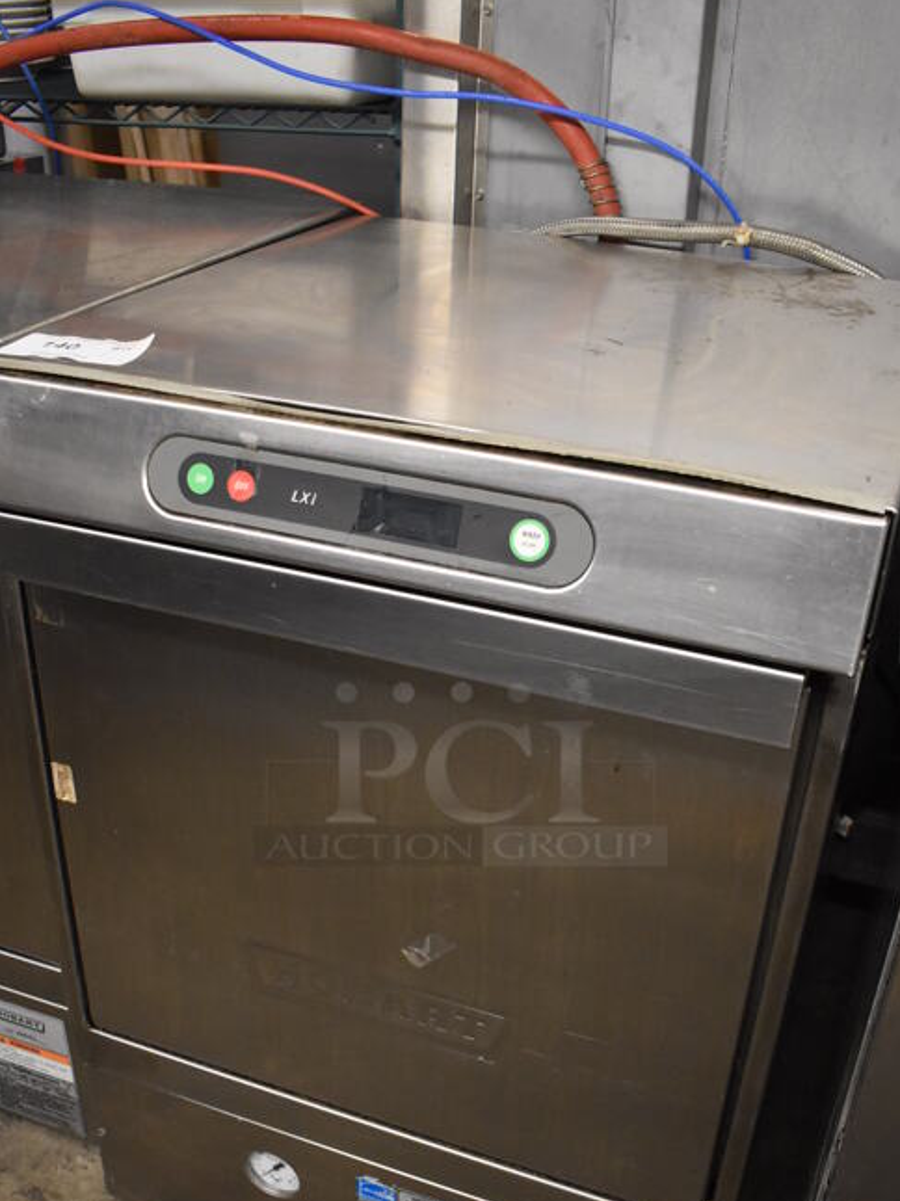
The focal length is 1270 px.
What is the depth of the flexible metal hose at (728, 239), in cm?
128.8
